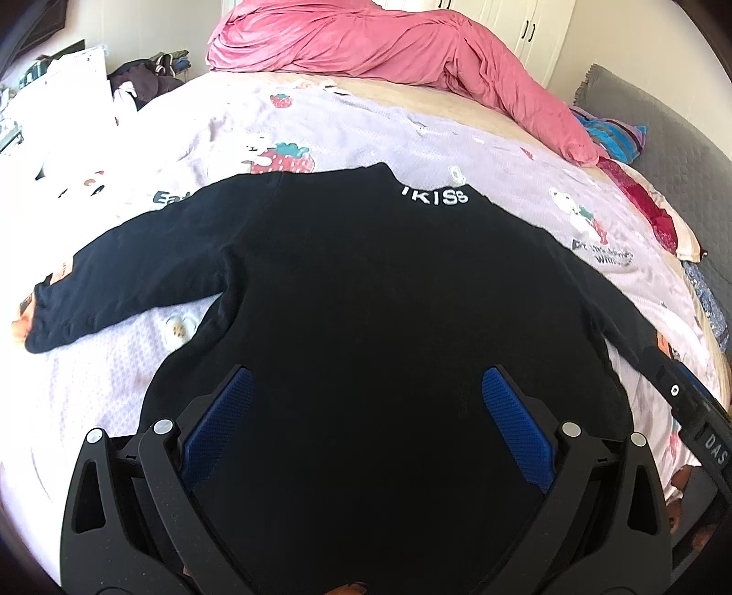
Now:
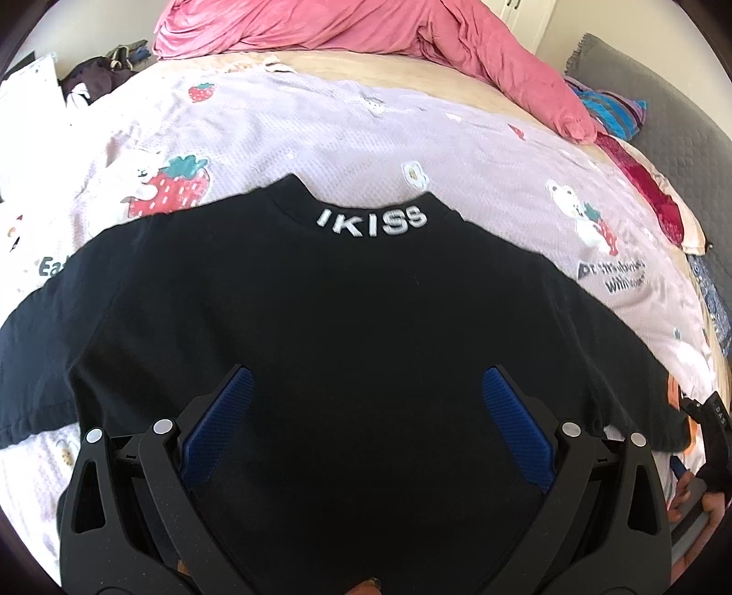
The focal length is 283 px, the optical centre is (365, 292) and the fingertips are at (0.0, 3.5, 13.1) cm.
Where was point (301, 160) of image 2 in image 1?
[381, 157]
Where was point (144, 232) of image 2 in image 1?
[278, 180]
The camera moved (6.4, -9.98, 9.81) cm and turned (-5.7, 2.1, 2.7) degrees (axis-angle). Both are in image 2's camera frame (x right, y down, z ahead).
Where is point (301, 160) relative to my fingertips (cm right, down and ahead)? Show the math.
Match in image 1: (381, 157)
Lens distortion: too large to triangulate
Depth ≈ 25.9 cm
Right of the camera ≈ -6.5 cm
Down from the camera ≈ -13.3 cm
Offset = (right, down, depth) − fingertips = (-6.5, -13.3, 25.9) − (0.0, 3.5, 13.1) = (-6.5, -16.8, 12.8) cm
Between the fingers? no
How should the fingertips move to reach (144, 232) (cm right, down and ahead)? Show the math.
Match in image 1: (278, 180)
Lens distortion: too large to triangulate
Depth ≈ 17.2 cm
Right of the camera ≈ -17.8 cm
Down from the camera ≈ -4.8 cm
Offset = (right, down, depth) − fingertips = (-17.8, -4.8, 17.2) − (0.0, 3.5, 13.1) = (-17.8, -8.3, 4.1) cm
Between the fingers? no
